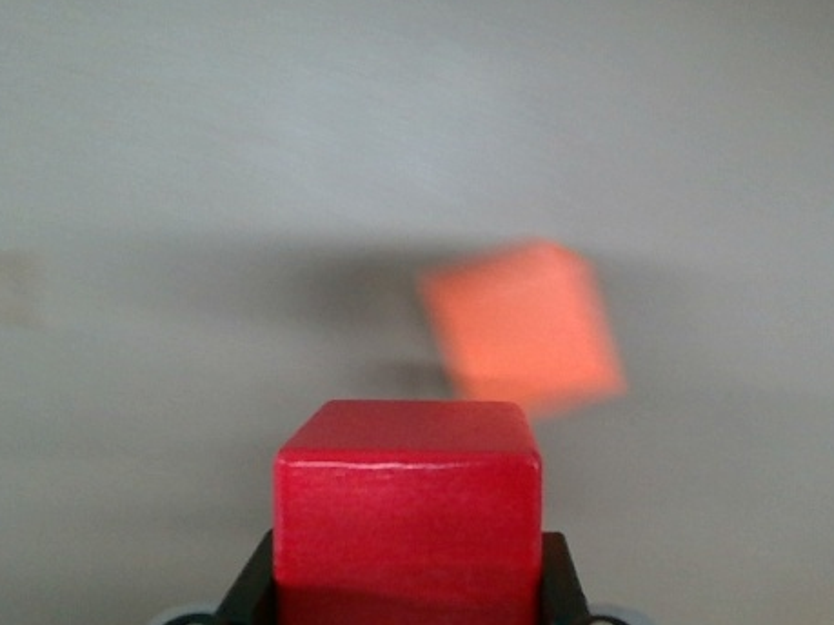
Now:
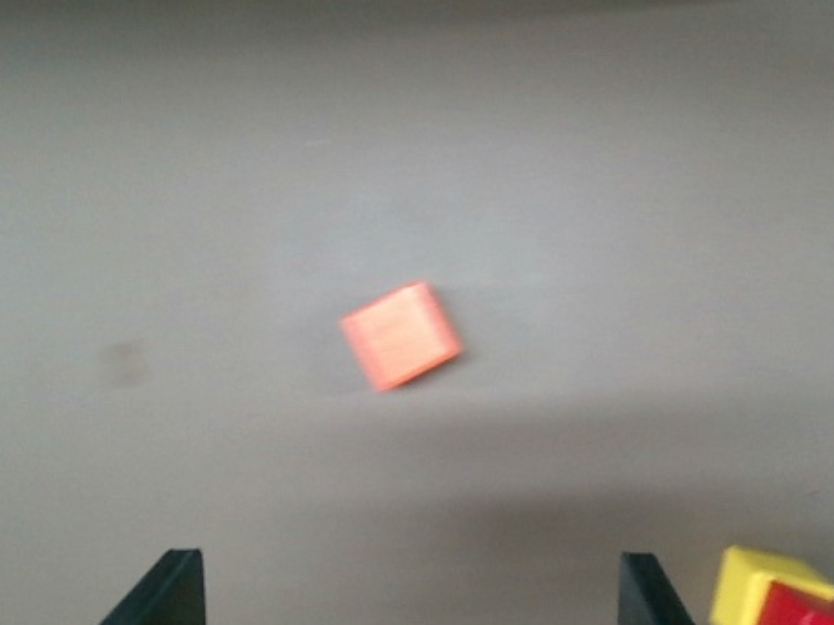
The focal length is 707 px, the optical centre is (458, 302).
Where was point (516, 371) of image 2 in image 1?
[657, 393]
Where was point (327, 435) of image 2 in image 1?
hidden
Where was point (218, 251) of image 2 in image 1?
[203, 117]
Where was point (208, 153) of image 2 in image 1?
out of view
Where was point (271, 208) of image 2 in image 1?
[310, 57]
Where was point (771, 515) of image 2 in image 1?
out of view
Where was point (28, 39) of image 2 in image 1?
out of view
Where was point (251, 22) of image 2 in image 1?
out of view
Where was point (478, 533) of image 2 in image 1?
hidden
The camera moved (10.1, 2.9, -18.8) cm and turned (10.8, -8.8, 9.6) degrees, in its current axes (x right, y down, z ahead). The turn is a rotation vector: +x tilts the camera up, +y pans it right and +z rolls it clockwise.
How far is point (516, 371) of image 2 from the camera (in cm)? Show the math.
Same point in image 1: (657, 393)
Lens distortion: small
Without the rotation = (657, 393) rotated by (-10.8, 8.8, -9.6) degrees = (817, 495)
Parallax in x = 817 - 516 = 301 px
Pixels from centre = 817 - 458 = 359 px
Depth = (focal length × move right - pixels from centre × move ahead) / parallax = (707 × 10.1 - 359 × (-18.8)) / 301 = (7140.7 - (-6749.2)) / 301 = 13889.9 / 301 = 46.1 cm
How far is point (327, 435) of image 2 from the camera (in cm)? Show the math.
Same point in image 1: hidden, so can't triangulate
Estimated depth ≈ 46.4 cm
